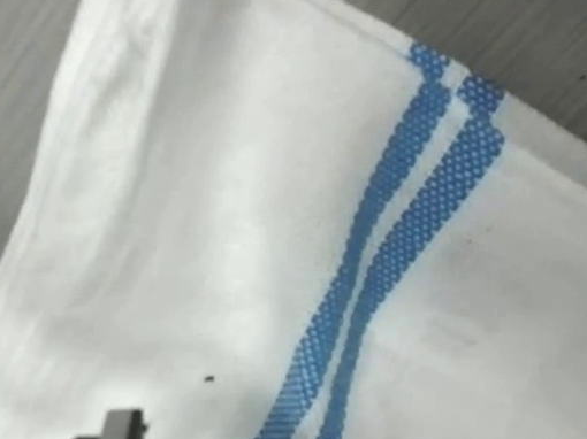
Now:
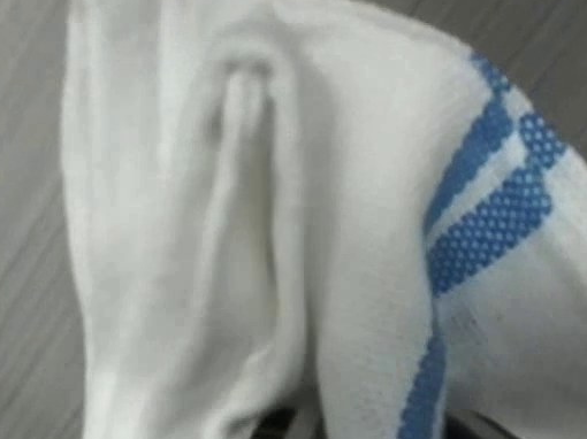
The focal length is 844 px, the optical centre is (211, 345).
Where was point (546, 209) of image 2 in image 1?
[475, 187]
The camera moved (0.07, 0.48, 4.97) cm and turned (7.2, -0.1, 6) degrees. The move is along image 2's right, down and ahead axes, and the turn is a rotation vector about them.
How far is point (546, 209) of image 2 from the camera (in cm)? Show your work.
In image 1: (475, 187)
Lens distortion: small
Without the rotation = (475, 187) rotated by (-7.2, 0.1, -6) degrees = (460, 268)
Disparity in x = 460 - 546 = -86 px
Pixels from centre = 460 - 211 = 249 px
Depth = (focal length * move right - pixels from centre * move ahead) / disparity = (844 * 0.07 - 249 * 4.97) / (-86) = (59.08 - 1237.53) / (-86) = -1178.45 / (-86) = 13.7 cm
